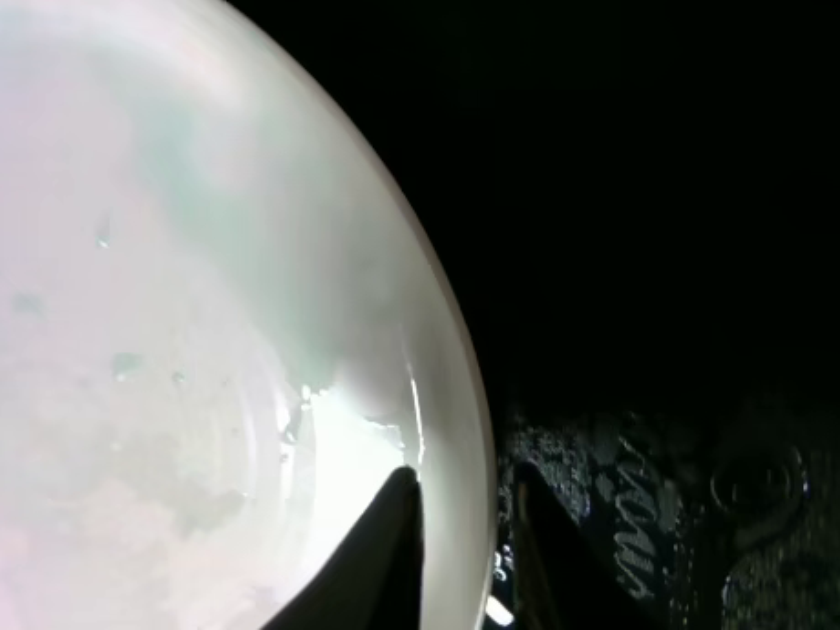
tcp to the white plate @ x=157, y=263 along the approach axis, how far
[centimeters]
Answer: I'd say 3.4 cm.
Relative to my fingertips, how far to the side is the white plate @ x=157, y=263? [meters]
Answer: About 0.057 m left.
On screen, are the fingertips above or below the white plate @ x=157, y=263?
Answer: In the shot, the fingertips are below the white plate @ x=157, y=263.
